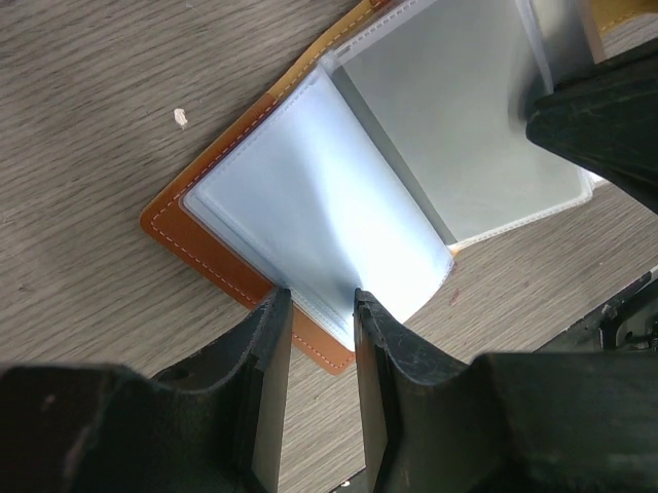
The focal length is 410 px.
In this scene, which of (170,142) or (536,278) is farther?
(536,278)

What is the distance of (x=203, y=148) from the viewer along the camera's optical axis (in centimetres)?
12.6

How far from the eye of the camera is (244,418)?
0.065 m

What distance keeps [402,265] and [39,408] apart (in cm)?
14.0

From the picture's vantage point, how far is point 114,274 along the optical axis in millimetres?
129

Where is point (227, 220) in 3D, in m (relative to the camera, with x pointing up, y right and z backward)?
(0.009, -0.033, -0.131)

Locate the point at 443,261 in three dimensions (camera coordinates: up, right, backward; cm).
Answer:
(-0.5, 4.7, -16.9)

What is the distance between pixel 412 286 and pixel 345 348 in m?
0.039

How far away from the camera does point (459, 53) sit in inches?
4.68

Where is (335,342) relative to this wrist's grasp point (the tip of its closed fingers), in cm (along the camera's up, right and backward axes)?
(-2.1, 0.6, -1.8)

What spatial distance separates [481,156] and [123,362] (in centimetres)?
14.3

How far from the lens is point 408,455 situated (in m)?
0.063

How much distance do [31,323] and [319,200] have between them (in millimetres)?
99

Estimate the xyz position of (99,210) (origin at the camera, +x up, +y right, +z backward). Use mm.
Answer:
(12, -70, -121)

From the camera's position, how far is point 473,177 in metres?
0.144

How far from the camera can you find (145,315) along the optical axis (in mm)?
138

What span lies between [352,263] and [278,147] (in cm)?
5.1

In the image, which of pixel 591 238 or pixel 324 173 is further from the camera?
pixel 591 238

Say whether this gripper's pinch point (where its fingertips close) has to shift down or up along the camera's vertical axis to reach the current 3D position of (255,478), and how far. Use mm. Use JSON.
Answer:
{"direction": "down", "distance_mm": 25}

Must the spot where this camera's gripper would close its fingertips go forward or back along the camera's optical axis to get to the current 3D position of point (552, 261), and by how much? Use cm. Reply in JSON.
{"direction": "forward", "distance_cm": 5.9}

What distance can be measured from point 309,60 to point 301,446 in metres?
0.164

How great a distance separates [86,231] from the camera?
12.2 centimetres

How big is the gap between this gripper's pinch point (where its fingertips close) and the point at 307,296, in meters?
0.006

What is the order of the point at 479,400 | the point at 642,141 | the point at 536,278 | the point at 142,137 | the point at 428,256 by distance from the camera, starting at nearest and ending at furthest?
the point at 479,400, the point at 642,141, the point at 142,137, the point at 428,256, the point at 536,278

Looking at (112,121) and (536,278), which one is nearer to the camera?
(112,121)

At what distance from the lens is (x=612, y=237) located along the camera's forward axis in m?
0.221

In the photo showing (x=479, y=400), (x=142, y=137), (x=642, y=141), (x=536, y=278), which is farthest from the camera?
(x=536, y=278)
